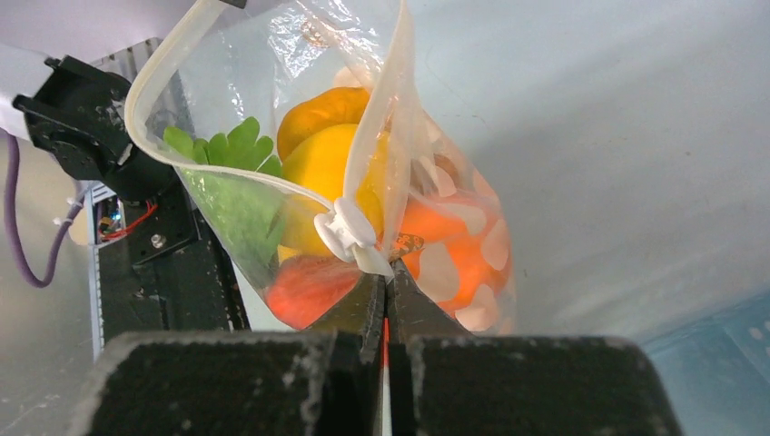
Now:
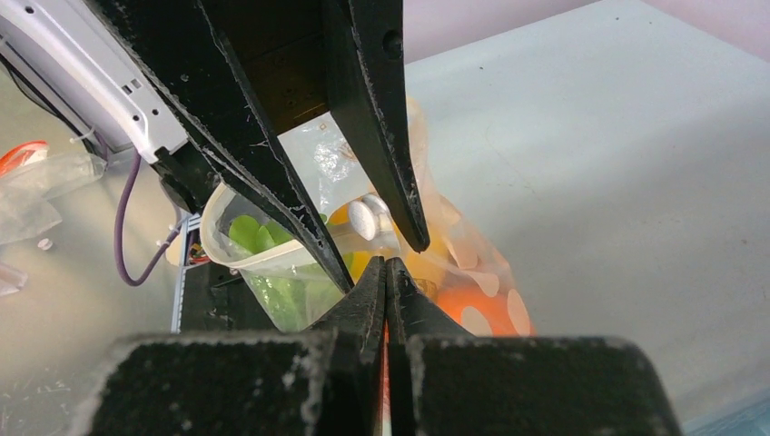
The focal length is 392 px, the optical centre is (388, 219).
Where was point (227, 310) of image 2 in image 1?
[156, 288]
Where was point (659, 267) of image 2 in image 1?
[612, 187]
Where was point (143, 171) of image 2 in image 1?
[21, 136]
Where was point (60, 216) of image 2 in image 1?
out of view
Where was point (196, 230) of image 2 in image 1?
[104, 200]
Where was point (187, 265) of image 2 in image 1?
[99, 244]
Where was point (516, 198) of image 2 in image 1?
[465, 129]
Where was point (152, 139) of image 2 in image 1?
[3, 90]
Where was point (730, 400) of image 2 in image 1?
[682, 308]
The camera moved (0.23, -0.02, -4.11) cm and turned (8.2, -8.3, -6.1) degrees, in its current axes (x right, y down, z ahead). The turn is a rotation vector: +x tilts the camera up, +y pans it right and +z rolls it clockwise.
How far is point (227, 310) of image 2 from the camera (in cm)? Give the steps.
In image 1: (156, 288)
Lens distortion: small
Corrected for the turn = (156, 288) rotated by (-8.2, 8.3, 6.1) degrees = (213, 319)
Parallax in x = 213 - 227 = -14 px
Pixels from centre = 213 - 388 = -175 px
Depth = (focal length * move right - pixels from centre * move ahead) / parallax = (392 * 0.23 - (-175) * (-4.11)) / (-14) = (90.16 - 719.25) / (-14) = -629.09 / (-14) = 44.9 cm
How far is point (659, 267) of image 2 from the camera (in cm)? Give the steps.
In image 1: (612, 187)
Lens distortion: small
Corrected for the turn = (612, 187) rotated by (-8.2, 8.3, 6.1) degrees = (695, 273)
Parallax in x = 695 - 659 = 36 px
Pixels from centre = 695 - 388 = 307 px
Depth = (focal length * move right - pixels from centre * move ahead) / parallax = (392 * 0.23 - 307 * (-4.11)) / 36 = (90.16 - (-1261.77)) / 36 = 1351.93 / 36 = 37.6 cm
